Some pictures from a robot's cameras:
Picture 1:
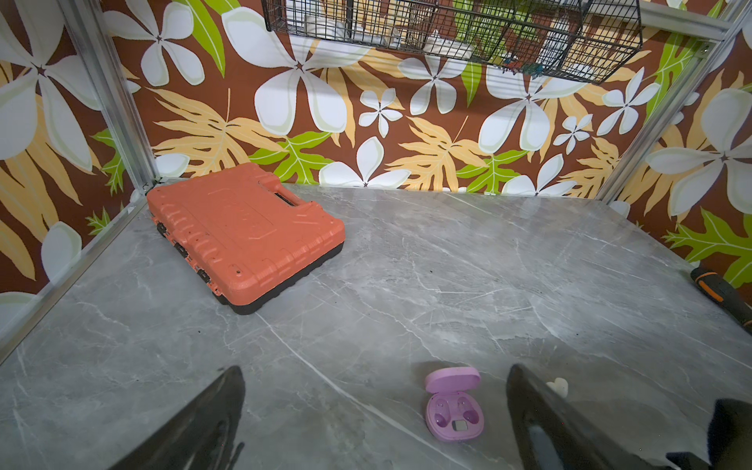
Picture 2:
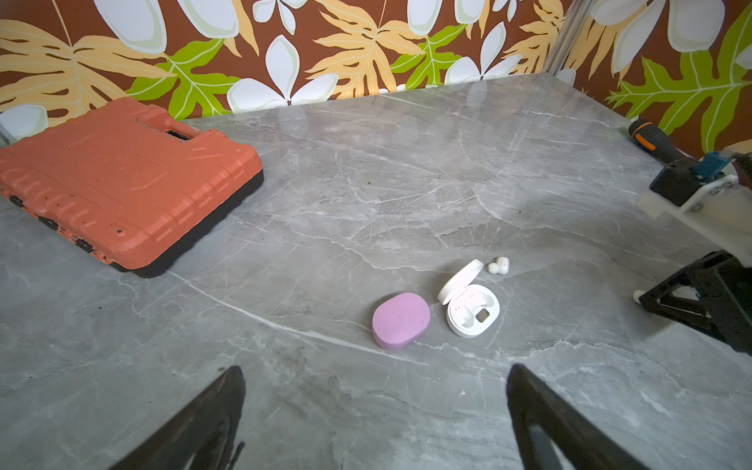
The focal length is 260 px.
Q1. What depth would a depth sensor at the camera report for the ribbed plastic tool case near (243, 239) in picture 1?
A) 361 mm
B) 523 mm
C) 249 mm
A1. A) 361 mm

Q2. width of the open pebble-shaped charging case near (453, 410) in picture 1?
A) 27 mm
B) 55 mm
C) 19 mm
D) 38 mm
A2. B) 55 mm

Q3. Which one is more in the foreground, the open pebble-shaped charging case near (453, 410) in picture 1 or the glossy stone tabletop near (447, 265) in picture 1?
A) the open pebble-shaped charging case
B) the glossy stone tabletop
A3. A) the open pebble-shaped charging case

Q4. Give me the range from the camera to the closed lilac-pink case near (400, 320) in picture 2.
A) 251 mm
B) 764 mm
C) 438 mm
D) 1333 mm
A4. A) 251 mm

